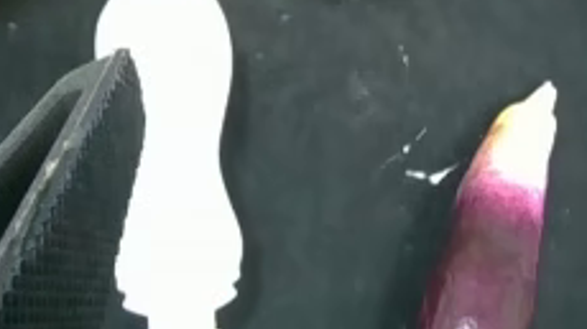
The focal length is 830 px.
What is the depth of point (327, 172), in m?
0.326
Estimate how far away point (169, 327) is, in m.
0.263
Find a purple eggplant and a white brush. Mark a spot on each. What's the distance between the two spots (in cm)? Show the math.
Purple eggplant: pixel (488, 274), depth ≈ 29.3 cm
White brush: pixel (172, 190), depth ≈ 27.9 cm
Gap across the image ≈ 11.3 cm
Depth gap = 29.3 − 27.9 = 1.4 cm
Distance = √(gap across the image² + depth gap²) = √(11.3² + 1.4²) = 11.4 cm
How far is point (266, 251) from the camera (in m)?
0.303
